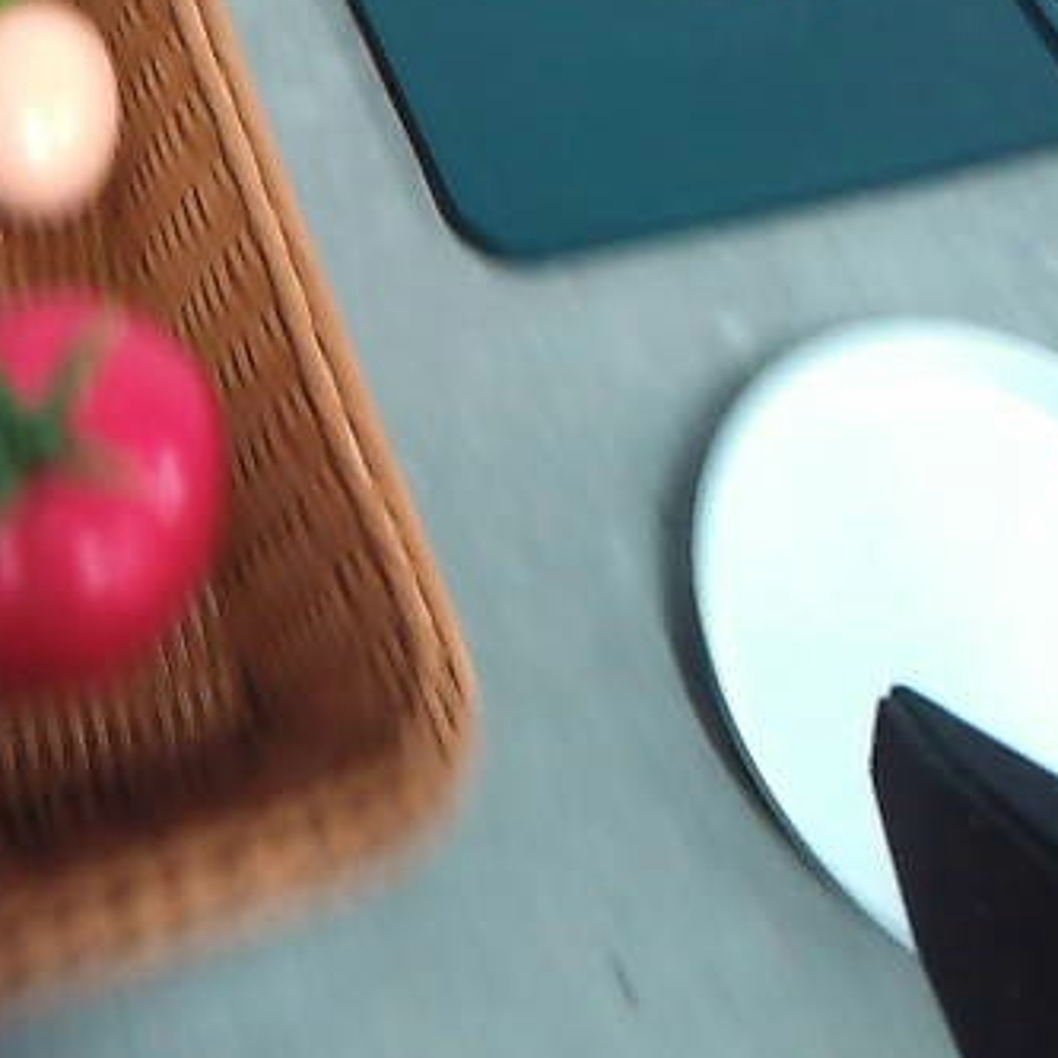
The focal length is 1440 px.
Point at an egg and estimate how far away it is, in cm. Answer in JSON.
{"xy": [36, 109], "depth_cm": 35.9}
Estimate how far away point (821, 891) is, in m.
0.36
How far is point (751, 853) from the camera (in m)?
0.36
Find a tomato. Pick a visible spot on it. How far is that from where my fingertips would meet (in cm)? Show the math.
Where the fingertips would meet: at (420, 735), depth ≈ 12.3 cm
Tomato: at (36, 465), depth ≈ 28.1 cm
Forward = object depth − fingertip depth = 28.1 − 12.3 = 15.8 cm
Right of the fingertips ≈ -7.3 cm
Down from the fingertips ≈ -1.5 cm
Distance = √(forward² + right² + down²) = √(15.8² + (-7.3)² + (-1.5)²) = 17.5 cm
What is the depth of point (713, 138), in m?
0.47
